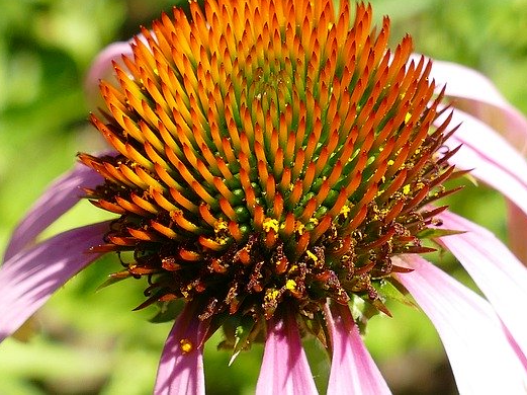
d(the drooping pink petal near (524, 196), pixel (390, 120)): 1.9 centimeters
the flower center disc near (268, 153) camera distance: 11.8 centimeters
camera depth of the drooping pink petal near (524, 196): 12.8 centimeters
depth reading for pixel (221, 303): 11.3 centimeters
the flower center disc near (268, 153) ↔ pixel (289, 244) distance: 0.9 centimeters
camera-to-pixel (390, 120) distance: 11.7 centimeters
